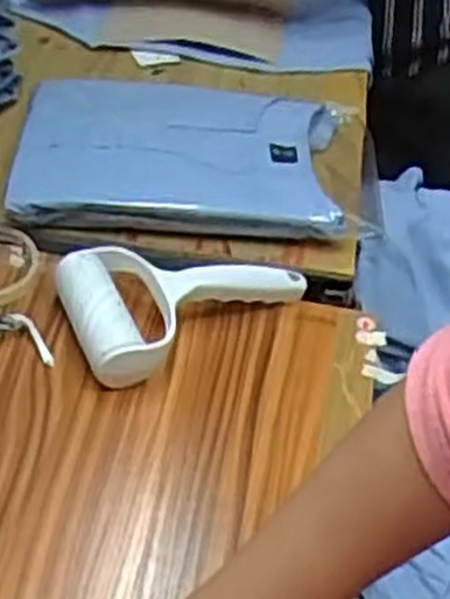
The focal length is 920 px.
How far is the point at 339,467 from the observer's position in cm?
42.8

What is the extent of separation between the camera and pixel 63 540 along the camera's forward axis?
565 millimetres

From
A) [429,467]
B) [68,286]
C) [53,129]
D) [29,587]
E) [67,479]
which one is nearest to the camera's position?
[429,467]

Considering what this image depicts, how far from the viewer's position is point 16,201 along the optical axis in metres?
0.742

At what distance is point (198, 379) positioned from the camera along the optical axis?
67.6 centimetres

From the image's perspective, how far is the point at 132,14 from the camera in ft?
3.511

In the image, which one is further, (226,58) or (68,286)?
(226,58)

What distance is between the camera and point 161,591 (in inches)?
21.40

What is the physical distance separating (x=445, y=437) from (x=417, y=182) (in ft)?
2.183

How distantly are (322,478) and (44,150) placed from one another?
0.466 metres

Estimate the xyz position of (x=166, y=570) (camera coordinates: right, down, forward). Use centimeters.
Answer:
(-3.6, 16.7, 55.5)

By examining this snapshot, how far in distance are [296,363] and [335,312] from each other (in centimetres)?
7.2

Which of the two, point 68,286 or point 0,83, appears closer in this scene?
point 68,286

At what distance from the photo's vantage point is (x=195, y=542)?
57.2cm

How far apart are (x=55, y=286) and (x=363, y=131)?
38.6 centimetres

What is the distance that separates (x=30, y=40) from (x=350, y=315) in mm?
509

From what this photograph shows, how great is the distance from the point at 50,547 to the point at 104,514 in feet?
0.135

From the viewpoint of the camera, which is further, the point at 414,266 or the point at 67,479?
the point at 414,266

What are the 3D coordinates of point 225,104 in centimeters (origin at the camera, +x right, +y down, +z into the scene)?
(0.0, -18.0, 88.2)

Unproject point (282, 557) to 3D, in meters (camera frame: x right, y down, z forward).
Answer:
(0.028, 0.123, 0.432)

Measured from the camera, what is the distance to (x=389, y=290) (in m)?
0.955

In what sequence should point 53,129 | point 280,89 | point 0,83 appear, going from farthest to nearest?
point 280,89
point 0,83
point 53,129

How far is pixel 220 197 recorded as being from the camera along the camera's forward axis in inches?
30.17
